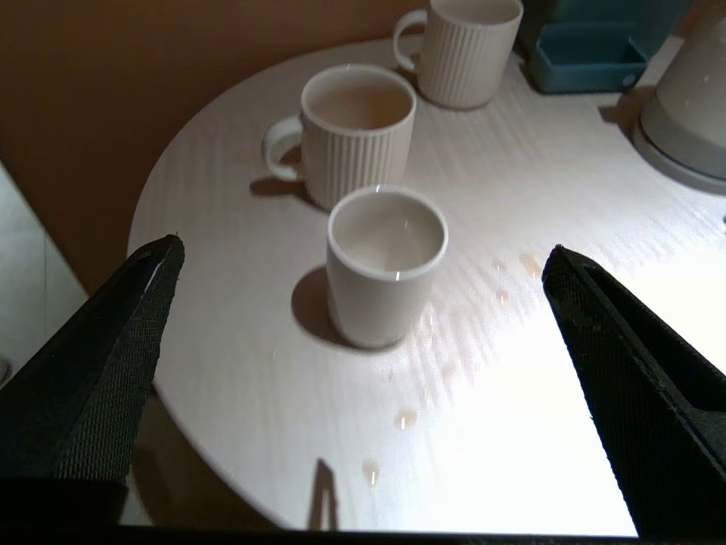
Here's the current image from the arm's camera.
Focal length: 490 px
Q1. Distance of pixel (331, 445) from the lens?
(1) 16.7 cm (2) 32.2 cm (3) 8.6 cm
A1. (2)

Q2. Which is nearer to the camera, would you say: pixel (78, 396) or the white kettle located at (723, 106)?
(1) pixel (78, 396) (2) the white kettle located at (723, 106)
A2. (1)

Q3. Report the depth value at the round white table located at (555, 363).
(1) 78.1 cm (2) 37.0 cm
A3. (2)

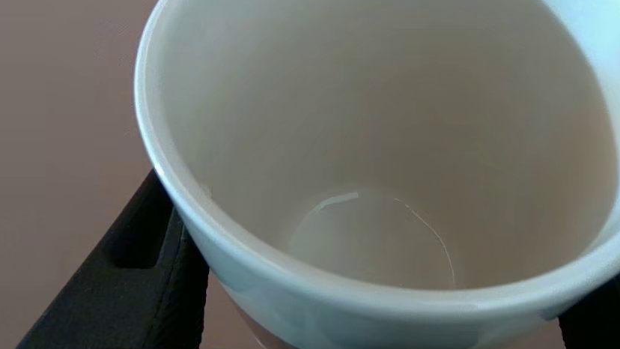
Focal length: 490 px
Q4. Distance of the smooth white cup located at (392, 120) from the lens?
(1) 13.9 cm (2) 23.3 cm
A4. (1)

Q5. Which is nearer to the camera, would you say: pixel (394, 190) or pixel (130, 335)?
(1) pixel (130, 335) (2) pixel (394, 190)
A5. (1)

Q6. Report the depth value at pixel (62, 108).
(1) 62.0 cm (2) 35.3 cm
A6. (2)

